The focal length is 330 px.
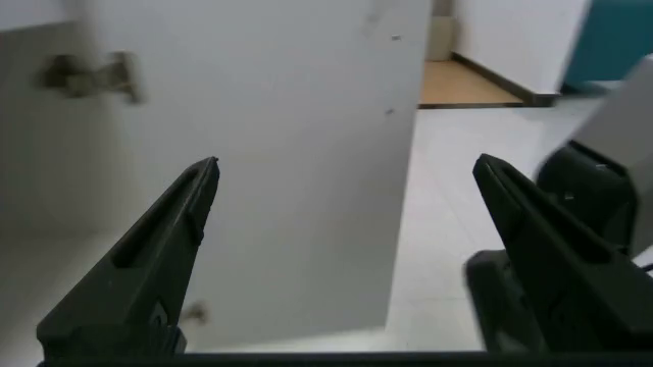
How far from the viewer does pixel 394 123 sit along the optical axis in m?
0.50

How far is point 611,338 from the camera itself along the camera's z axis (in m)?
0.07

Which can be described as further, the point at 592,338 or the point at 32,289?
the point at 32,289

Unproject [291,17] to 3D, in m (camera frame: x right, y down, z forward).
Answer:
(-0.042, -0.211, 0.408)

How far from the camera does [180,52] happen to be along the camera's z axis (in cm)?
39.6

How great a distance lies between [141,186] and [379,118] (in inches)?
13.72

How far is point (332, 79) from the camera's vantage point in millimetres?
449

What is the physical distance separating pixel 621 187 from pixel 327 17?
34.6 centimetres

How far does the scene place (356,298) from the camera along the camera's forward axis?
675 mm

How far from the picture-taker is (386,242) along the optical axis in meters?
0.61

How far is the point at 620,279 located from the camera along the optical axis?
0.245 feet

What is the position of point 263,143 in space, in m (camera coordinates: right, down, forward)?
(-0.086, -0.065, 0.469)

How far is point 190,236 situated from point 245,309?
557mm

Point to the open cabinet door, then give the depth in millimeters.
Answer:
[285,154], 482 millimeters

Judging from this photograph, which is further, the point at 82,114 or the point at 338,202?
the point at 338,202

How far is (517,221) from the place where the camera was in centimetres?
10.2

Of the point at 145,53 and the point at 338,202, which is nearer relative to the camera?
the point at 145,53

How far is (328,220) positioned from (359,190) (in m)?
0.07
